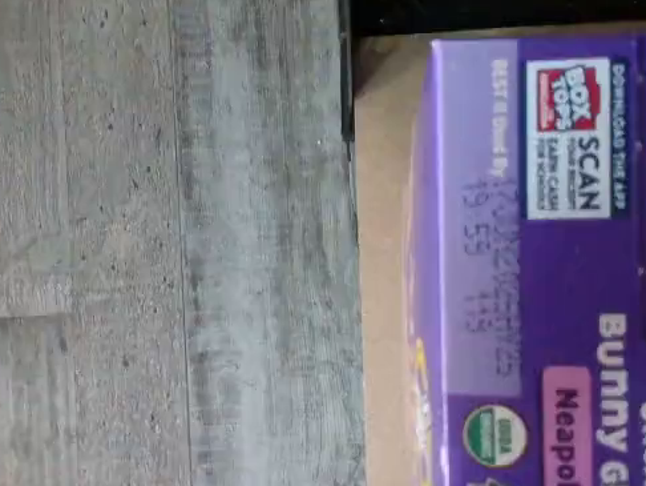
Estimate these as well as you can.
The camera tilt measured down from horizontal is 88 degrees.
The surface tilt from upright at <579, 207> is 86 degrees.
